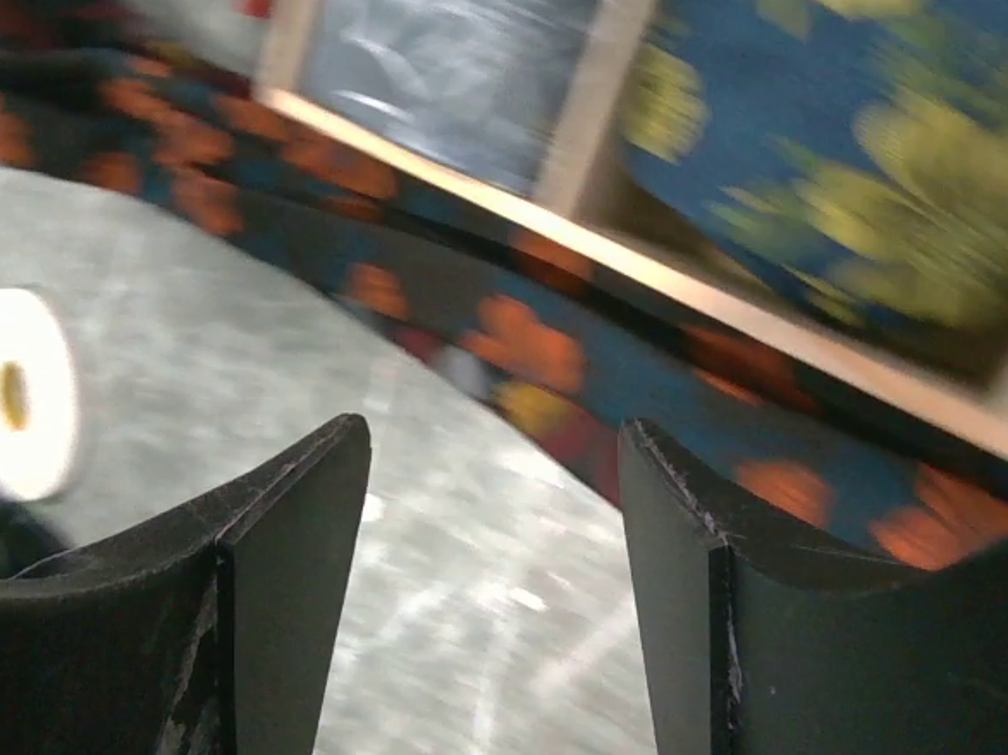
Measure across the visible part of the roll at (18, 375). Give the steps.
Real size ≈ 12.2 cm
Opposite edges: (18, 288), (18, 501)
Size in pixels = 501 - 288 = 213 px
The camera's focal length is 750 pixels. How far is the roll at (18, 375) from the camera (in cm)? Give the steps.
Depth = focal length × real size / size in pixels = 750 × 12.2 / 213 = 43.0 cm
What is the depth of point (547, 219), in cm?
18.7
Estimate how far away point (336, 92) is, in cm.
20.6
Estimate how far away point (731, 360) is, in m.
0.20
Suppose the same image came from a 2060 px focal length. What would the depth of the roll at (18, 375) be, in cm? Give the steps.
Depth = focal length × real size / size in pixels = 2060 × 12.2 / 213 = 118.0 cm
